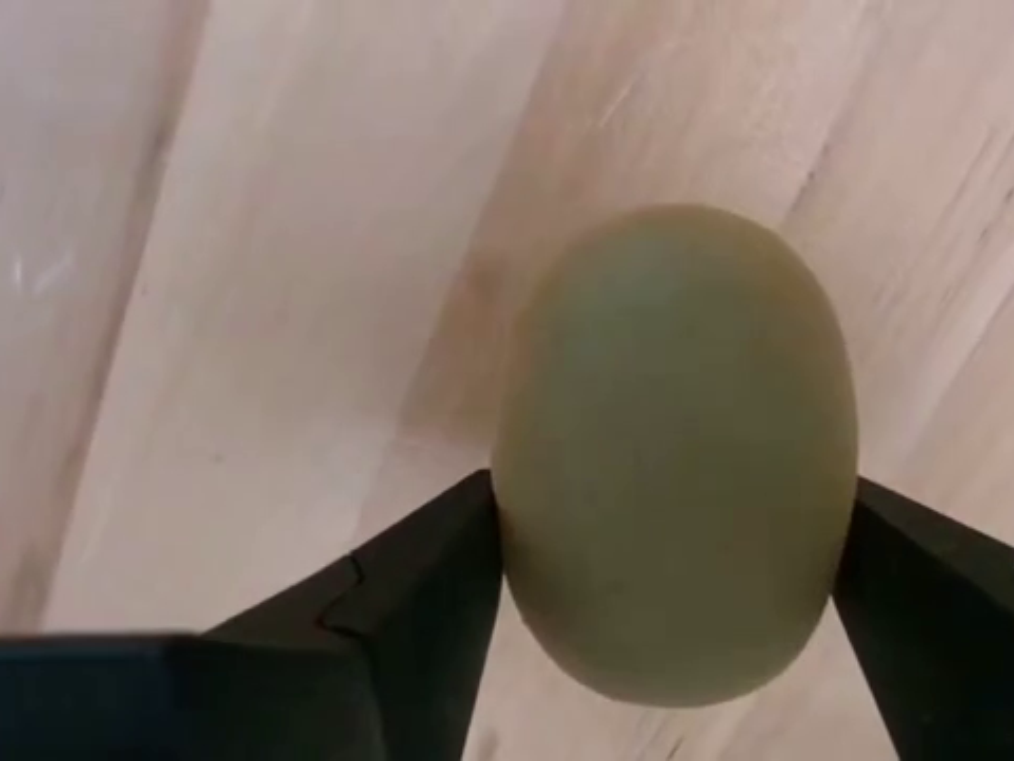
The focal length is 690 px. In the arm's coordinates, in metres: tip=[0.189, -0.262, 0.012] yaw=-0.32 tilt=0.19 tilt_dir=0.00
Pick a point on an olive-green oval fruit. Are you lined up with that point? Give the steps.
Olive-green oval fruit: at (677, 447)
Where the gripper would land: (666, 506)
Gap right in the image ≈ -0.006 m
Gap up in the image ≈ 0.020 m
Image right, in the arm's axes = (cos(yaw), sin(yaw)) = (cos(-0.32), sin(-0.32)) = (0.949, -0.315)
Image up, in the arm's axes = (-sin(yaw), cos(yaw)) = (0.315, 0.949)
Move = gap right × image right + gap up × image up = -0.006 × (0.949, -0.315) + 0.020 × (0.315, 0.949) = (0.001, 0.021) m
Goal = tip + move = (0.189, -0.262) + (0.001, 0.021) = (0.190, -0.241) m
Length of the move = √(0.001² + 0.021²) = 0.021 m
Lined up (within 0.02 m)? 0.021 ≥ 0.02, so no
